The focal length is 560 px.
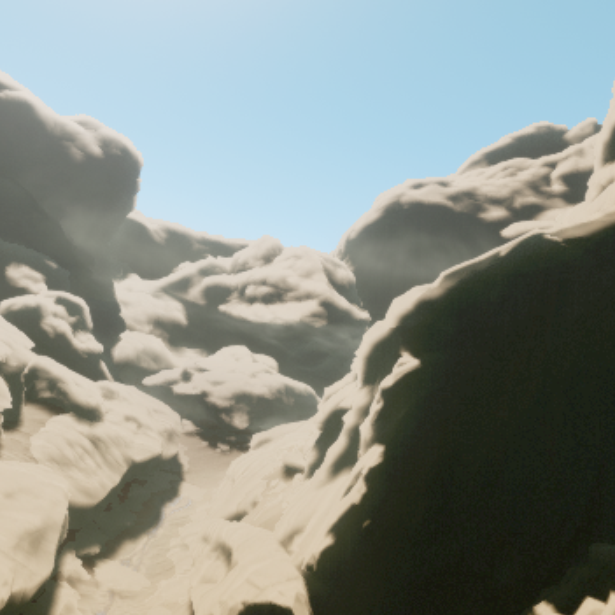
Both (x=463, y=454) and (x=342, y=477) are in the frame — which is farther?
(x=342, y=477)

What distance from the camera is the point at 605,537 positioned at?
1607 cm

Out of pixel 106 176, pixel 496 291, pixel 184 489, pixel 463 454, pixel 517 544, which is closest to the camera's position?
pixel 517 544

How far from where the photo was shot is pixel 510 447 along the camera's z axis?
17745mm

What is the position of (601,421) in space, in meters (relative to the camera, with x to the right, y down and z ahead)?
(8.97, 3.54, 17.90)

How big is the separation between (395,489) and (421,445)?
181 centimetres

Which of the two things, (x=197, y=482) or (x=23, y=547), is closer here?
(x=23, y=547)

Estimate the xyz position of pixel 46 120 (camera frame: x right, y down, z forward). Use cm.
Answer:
(-3306, -2354, 6914)

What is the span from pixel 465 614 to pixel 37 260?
49.0m

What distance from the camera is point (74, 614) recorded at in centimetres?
2273

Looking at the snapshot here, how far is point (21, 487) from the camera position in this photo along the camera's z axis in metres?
23.8

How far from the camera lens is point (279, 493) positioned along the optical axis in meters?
29.3

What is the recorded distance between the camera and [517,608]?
15.3 m

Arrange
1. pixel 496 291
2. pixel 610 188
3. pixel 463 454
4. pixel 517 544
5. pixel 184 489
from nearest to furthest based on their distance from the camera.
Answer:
1. pixel 517 544
2. pixel 463 454
3. pixel 496 291
4. pixel 610 188
5. pixel 184 489

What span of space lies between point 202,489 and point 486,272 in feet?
90.6

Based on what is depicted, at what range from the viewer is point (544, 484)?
56.2 feet

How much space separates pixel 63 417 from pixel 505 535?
86.1 ft

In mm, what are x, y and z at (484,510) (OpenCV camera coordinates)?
(5245, 6130, 17084)

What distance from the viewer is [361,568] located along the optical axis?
18.6 metres

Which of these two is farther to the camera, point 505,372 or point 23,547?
point 23,547

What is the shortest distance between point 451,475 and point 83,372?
35063mm

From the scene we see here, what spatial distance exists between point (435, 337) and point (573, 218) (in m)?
10.6

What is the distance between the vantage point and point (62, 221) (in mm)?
65650
